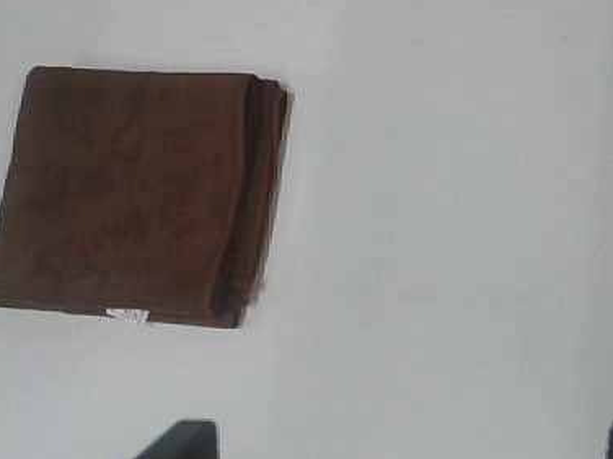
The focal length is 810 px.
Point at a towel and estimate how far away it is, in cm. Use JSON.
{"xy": [136, 197], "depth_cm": 48.1}
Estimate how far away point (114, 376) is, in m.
0.470
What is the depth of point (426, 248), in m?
0.446
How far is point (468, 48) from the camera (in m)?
0.473
